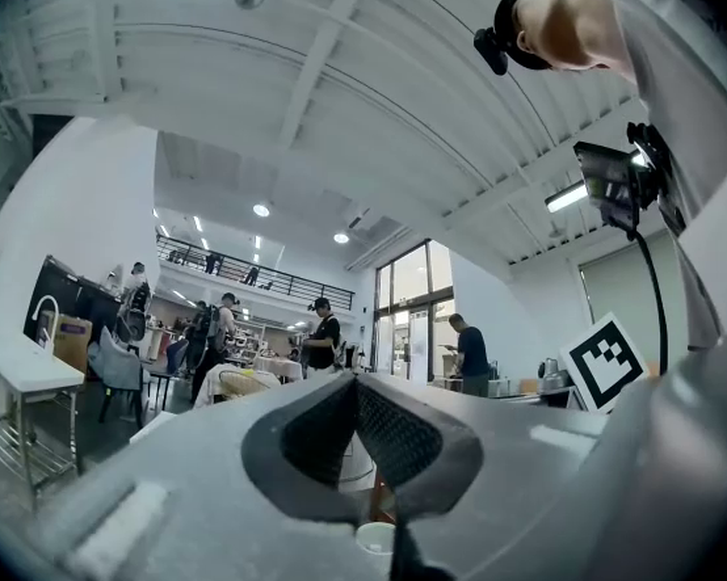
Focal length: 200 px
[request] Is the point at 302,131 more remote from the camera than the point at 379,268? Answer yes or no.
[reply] no
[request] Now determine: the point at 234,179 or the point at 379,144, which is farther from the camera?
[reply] the point at 234,179
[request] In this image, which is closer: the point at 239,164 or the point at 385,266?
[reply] the point at 239,164
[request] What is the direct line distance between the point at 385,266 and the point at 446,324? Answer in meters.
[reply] 3.37 m
